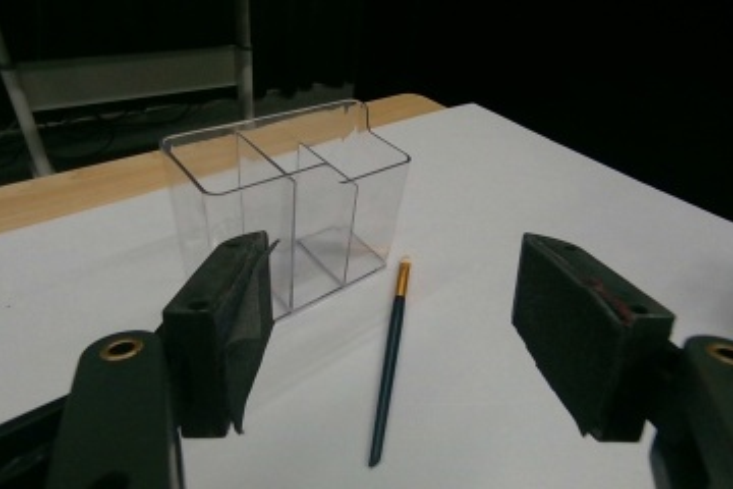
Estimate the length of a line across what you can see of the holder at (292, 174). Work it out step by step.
Real span ≈ 12.9 cm
Edge pixels: (180, 235), (401, 191)
Apparent span = √((401 − 180)² + (235 − 191)²) = 225 px
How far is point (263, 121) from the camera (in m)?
0.251
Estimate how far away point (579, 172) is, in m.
0.464
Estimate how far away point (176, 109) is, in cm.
204.0
